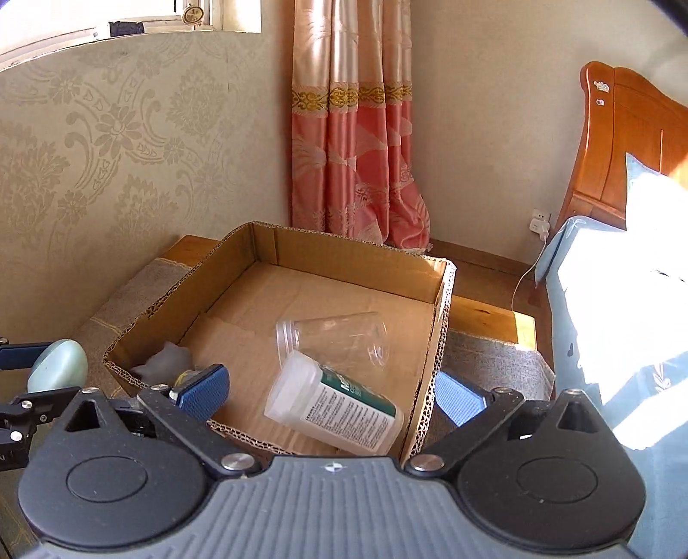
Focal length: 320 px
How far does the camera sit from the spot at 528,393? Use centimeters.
28.3 cm or so.
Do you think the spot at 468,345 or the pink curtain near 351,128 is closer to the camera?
The spot at 468,345, it seems.
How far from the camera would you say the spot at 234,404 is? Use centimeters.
26.6 cm from the camera.
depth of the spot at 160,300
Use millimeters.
The camera is 283 mm from the spot at 160,300.
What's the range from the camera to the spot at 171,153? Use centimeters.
The depth is 44.4 cm.
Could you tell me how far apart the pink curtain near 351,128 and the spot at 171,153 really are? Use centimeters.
Best guess: 47.2 cm.
